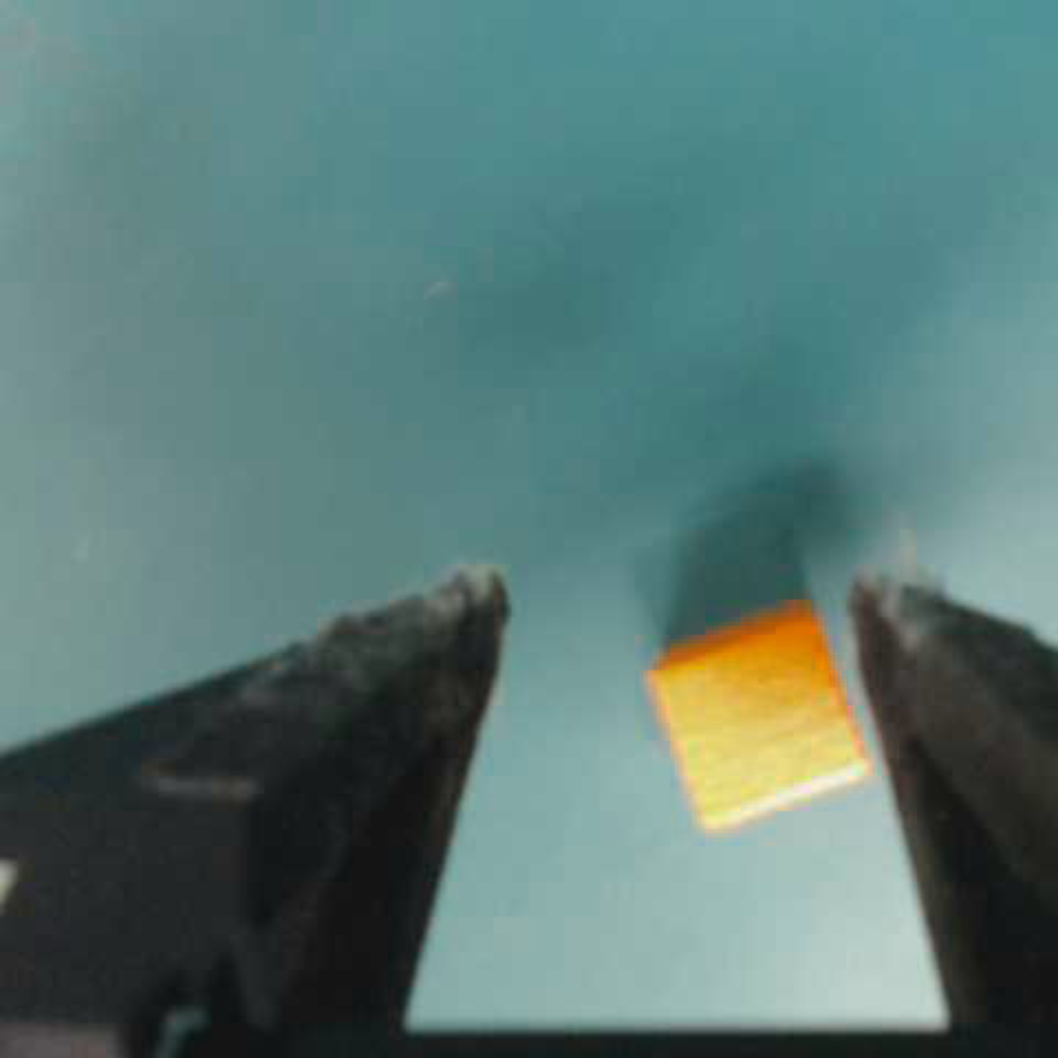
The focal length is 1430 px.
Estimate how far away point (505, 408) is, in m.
0.227
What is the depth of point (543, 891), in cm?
23.2
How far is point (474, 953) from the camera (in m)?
0.233
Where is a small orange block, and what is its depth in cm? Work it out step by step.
Location: (752, 704)
Edges: (724, 629), (789, 805)
Apparent size = √((789 − 724)² + (805 − 629)²) = 188 px
Actual size ≈ 2.7 cm
Depth = focal length × actual size / apparent size = 1430 × 2.7 / 188 = 20.5 cm
